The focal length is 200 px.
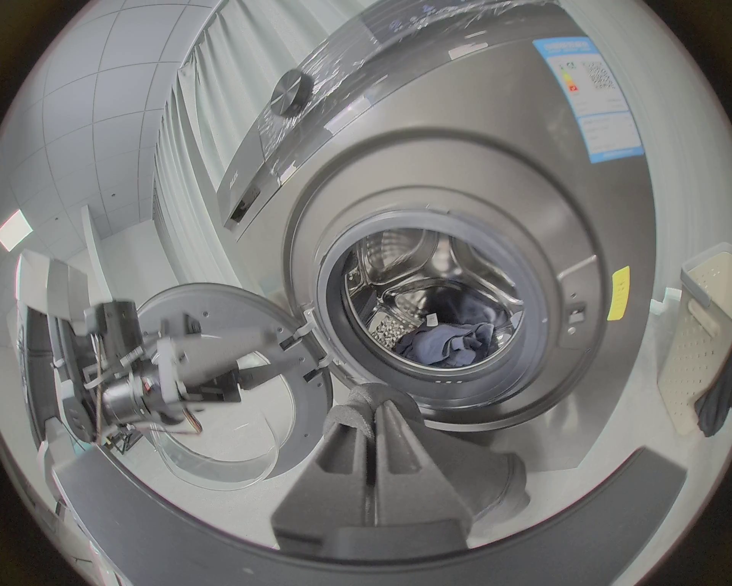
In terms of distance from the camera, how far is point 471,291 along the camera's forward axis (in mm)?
485

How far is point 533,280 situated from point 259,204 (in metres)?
0.374

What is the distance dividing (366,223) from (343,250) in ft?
0.165

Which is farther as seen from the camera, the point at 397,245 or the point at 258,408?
the point at 397,245

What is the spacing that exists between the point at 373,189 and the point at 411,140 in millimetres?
64

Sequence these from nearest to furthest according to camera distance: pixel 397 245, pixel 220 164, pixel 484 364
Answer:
pixel 484 364
pixel 397 245
pixel 220 164

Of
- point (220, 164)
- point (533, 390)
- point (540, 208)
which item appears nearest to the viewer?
point (540, 208)

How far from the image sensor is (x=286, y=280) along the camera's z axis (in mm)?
340

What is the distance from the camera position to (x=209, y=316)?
0.903 feet

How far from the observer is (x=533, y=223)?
0.449 feet

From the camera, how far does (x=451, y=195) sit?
0.165 meters

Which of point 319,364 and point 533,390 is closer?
point 533,390

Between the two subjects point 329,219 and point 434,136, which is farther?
point 329,219

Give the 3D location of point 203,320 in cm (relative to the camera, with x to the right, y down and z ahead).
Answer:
(-27.3, 4.7, 27.1)

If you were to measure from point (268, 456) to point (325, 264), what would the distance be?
0.419 metres

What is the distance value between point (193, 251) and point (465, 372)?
1.914m

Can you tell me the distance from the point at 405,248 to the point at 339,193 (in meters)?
0.335

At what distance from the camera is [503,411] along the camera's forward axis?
24.2 centimetres

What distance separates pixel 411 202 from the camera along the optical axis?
184 mm

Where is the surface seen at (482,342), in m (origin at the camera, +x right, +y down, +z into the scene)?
(0.298, 0.129, 0.459)

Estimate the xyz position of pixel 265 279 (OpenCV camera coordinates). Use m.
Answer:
(-0.206, -0.026, 0.375)

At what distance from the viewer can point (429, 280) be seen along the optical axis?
531 mm

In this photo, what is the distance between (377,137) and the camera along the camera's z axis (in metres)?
0.159
